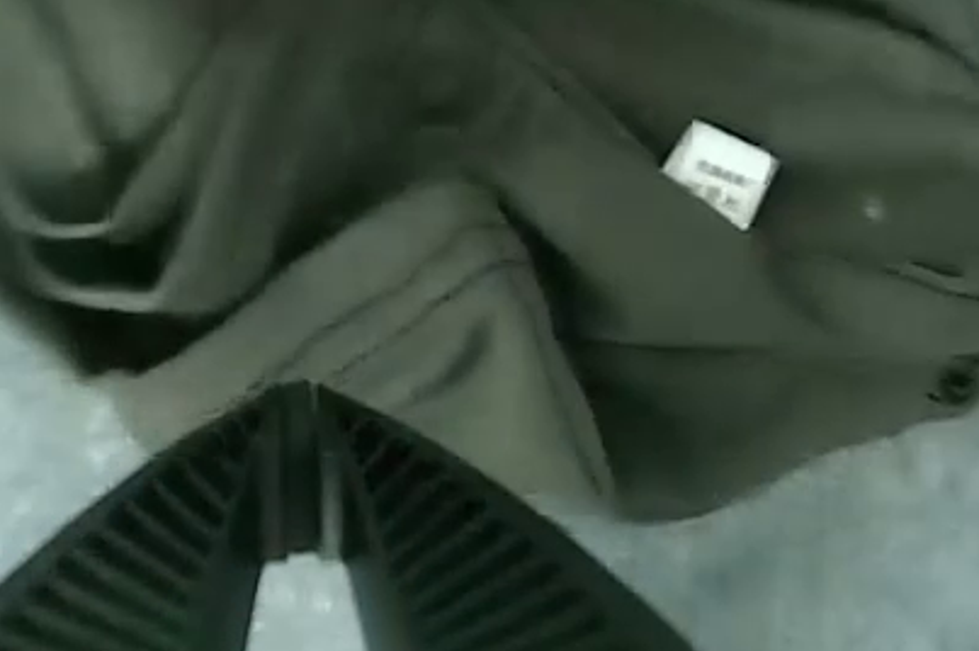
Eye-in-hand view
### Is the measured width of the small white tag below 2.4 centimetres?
Yes

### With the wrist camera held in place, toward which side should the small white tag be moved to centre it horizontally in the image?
left

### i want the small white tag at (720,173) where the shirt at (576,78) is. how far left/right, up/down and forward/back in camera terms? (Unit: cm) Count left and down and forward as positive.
[2.2, -1.6, 0.4]

